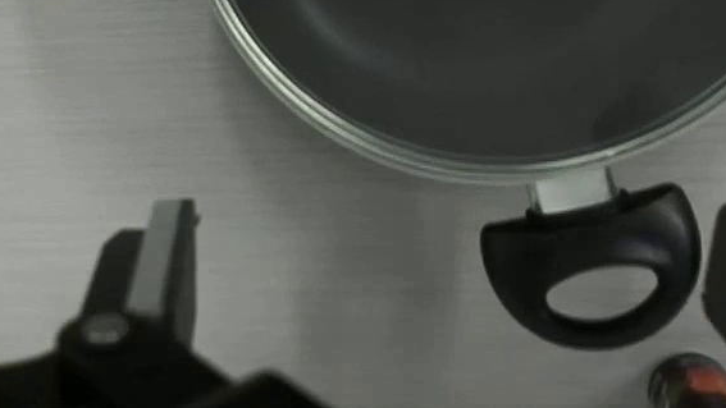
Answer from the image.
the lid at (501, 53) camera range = 43.4 centimeters
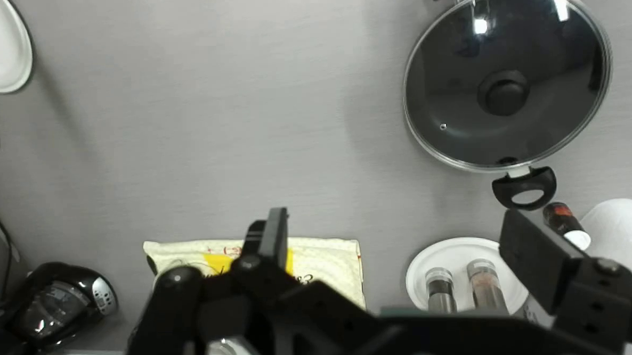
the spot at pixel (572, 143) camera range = 62.9 centimeters
